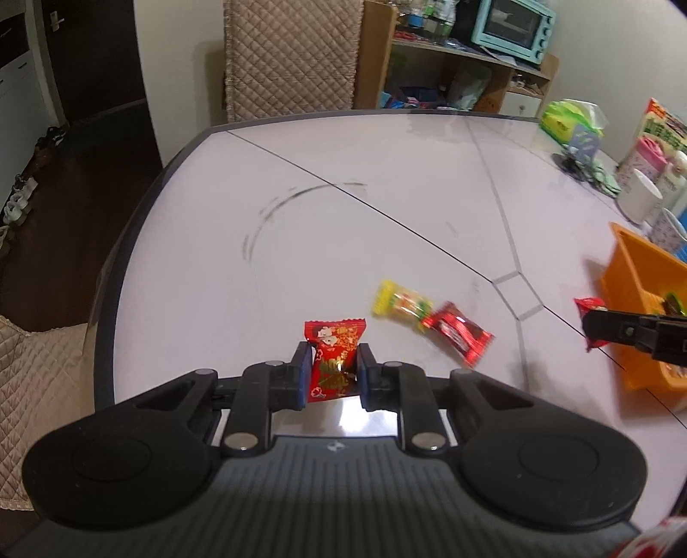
**Find the real distance, not the image one, between pixel (575, 213) and pixel (341, 291).
A) 224 millimeters B) 412 millimeters**
B) 412 millimeters

**Quick one: depth of pixel (290, 331)?
A) 240 millimeters B) 499 millimeters C) 1038 millimeters**
A) 240 millimeters

**farther from camera: pixel (570, 298) or pixel (575, 213)?
A) pixel (570, 298) B) pixel (575, 213)**
B) pixel (575, 213)

**Depth to pixel (596, 283), please.
A) 672 millimeters B) 456 millimeters C) 310 millimeters**
C) 310 millimeters

**is pixel (123, 51) more distant from the lens than pixel (600, 177)
A) Yes B) No**
A) Yes

**In the actual world, pixel (596, 283) is how far from pixel (570, 298)?
A) 76 millimeters B) 46 millimeters**
A) 76 millimeters

